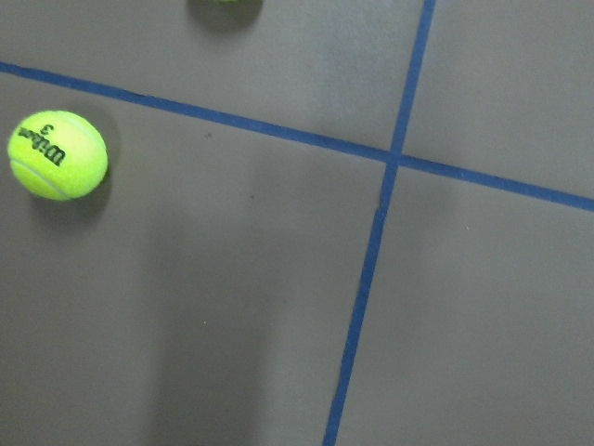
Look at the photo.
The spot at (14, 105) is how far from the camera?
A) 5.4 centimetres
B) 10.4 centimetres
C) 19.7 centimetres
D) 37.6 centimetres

D) 37.6 centimetres

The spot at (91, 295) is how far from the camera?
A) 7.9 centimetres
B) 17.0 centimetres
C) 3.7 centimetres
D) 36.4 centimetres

D) 36.4 centimetres

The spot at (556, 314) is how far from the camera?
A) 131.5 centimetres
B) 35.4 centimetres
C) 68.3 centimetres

B) 35.4 centimetres

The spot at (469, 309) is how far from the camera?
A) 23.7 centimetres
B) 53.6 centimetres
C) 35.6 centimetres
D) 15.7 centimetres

C) 35.6 centimetres

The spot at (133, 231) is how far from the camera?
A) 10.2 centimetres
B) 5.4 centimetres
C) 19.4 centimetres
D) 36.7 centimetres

D) 36.7 centimetres

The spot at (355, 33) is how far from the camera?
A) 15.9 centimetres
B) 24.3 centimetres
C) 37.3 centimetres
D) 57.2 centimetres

C) 37.3 centimetres

